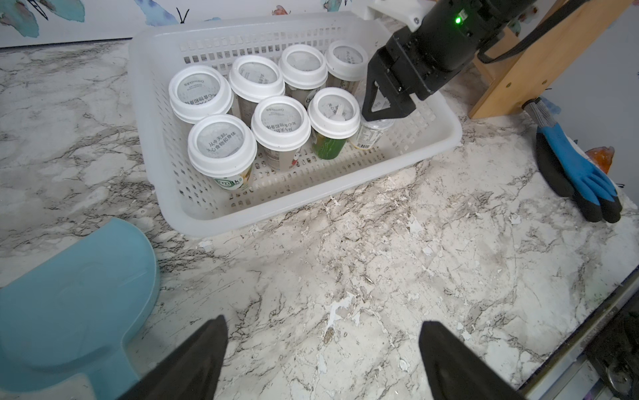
Panning which way, right or left, would be sensible if you want the white perforated basket located at (446, 139) centred in the shot?
right
With x increasing toward the image's left edge, which of the teal plastic scoop located at (69, 294) or the flat-lidded yogurt cup located at (372, 133) has the smaller x?
the flat-lidded yogurt cup
Which border of the frame, right or left, lies furthest from the white perforated basket located at (446, 139)?
left
If a robot misplaced the flat-lidded yogurt cup located at (372, 133) onto the teal plastic scoop located at (69, 294)'s location, which direction in the image fixes it, right or left?
right
